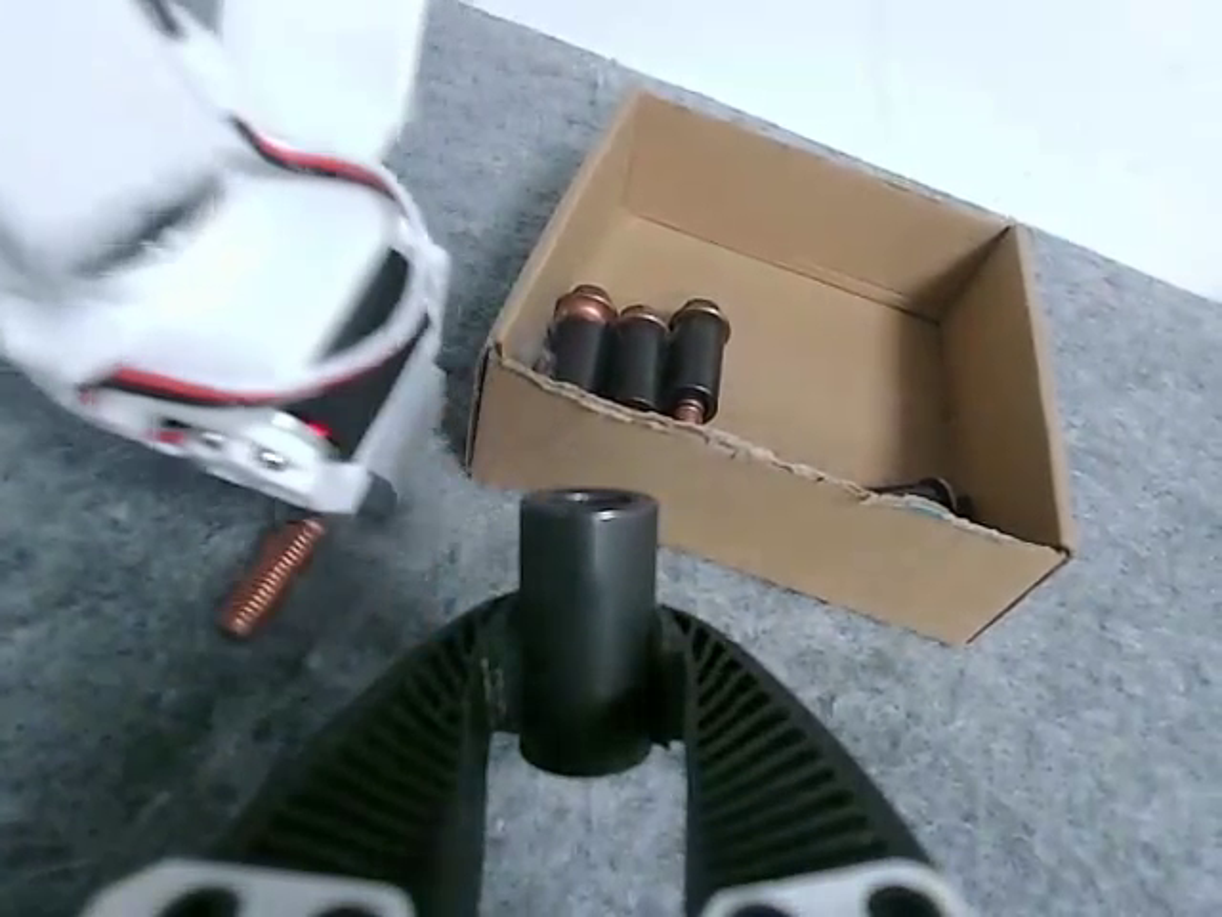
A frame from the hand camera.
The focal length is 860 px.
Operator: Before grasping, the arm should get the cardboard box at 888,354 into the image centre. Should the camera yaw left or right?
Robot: right
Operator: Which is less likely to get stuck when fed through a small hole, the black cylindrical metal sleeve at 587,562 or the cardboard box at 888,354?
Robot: the black cylindrical metal sleeve
